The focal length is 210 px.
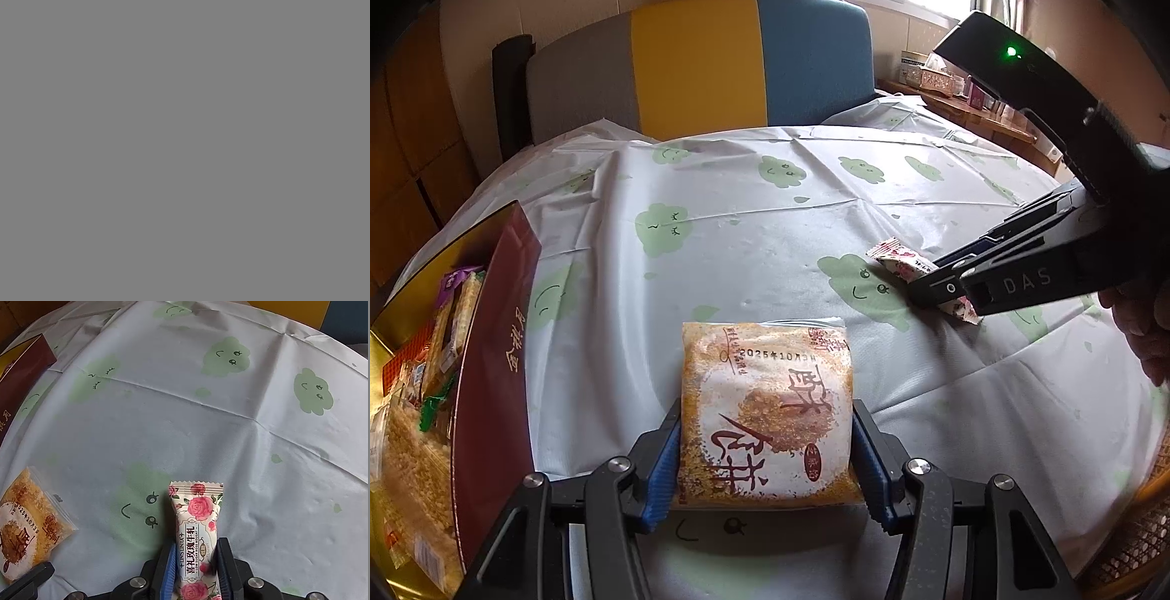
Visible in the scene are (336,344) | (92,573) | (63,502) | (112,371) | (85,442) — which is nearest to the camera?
(92,573)

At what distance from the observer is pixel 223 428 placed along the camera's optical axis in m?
0.153

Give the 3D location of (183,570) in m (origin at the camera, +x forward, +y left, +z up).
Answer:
(0.099, 0.001, -0.065)

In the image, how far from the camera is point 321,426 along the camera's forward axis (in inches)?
5.93

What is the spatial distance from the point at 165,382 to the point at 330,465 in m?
0.157

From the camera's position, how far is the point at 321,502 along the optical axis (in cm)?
12.1

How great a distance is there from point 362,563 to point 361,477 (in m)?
0.074

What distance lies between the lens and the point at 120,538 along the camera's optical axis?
0.119 meters

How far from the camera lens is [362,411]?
0.518ft

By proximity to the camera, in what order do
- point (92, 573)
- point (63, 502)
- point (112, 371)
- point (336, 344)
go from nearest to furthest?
1. point (92, 573)
2. point (63, 502)
3. point (112, 371)
4. point (336, 344)

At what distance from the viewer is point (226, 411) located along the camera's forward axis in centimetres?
16.0

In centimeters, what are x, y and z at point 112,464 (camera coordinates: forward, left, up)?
(14.5, 5.2, -0.9)

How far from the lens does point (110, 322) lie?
0.813 ft

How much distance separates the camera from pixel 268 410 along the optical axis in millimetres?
159

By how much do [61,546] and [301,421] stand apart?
0.213 meters

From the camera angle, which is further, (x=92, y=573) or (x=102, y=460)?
(x=102, y=460)

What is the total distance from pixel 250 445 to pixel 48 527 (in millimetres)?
154

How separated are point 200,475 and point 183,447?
0.97 inches

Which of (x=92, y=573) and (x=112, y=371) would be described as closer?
(x=92, y=573)

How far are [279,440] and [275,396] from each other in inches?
1.82

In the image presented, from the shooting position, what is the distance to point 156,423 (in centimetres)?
15.9

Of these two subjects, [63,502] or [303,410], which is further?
[303,410]

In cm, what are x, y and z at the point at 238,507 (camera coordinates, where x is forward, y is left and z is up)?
(12.4, -3.5, -3.6)
